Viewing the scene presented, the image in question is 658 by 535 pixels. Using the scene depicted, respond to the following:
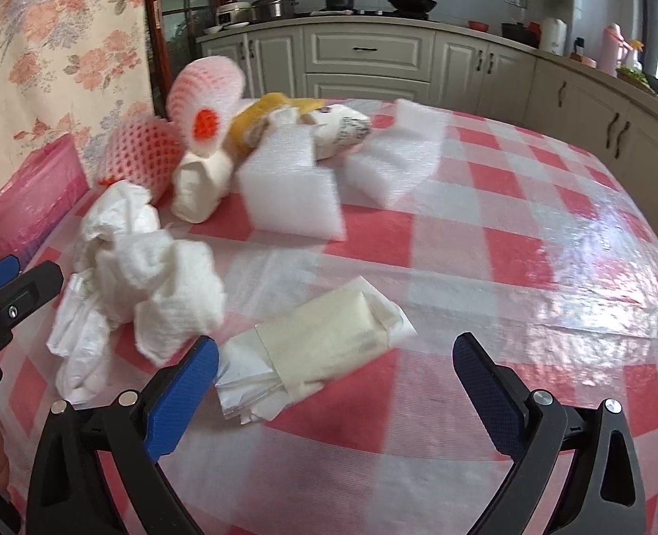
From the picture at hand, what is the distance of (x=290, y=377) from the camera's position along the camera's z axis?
11.8 centimetres

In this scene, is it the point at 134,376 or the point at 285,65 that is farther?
the point at 285,65

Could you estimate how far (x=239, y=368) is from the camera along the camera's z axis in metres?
0.118

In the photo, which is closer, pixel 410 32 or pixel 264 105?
pixel 264 105

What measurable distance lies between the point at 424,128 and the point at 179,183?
8.31 inches

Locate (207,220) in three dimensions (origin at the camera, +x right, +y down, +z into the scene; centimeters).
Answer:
(-10.1, -3.8, 22.0)

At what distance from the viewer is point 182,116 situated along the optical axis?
0.636ft

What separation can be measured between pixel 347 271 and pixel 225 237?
0.096 meters

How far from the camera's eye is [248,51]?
4.534 feet

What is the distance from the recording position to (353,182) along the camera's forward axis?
0.759ft

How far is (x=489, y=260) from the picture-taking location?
0.179 meters

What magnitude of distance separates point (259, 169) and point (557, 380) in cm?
22.4

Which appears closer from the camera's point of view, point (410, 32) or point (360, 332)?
point (360, 332)

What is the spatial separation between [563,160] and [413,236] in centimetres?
33.4

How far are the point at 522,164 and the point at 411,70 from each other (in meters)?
1.384

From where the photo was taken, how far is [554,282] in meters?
0.162

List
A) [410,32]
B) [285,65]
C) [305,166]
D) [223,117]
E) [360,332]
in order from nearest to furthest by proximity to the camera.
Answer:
[360,332]
[305,166]
[223,117]
[410,32]
[285,65]

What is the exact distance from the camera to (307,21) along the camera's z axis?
117.2cm

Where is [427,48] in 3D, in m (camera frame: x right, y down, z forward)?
(0.517, -1.161, 1.129)

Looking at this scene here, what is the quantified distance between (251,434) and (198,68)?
0.280m

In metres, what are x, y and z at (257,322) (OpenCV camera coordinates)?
(-0.040, 0.031, 0.157)

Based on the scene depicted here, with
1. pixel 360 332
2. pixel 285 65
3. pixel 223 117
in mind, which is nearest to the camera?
pixel 360 332

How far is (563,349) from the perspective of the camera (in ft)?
0.423
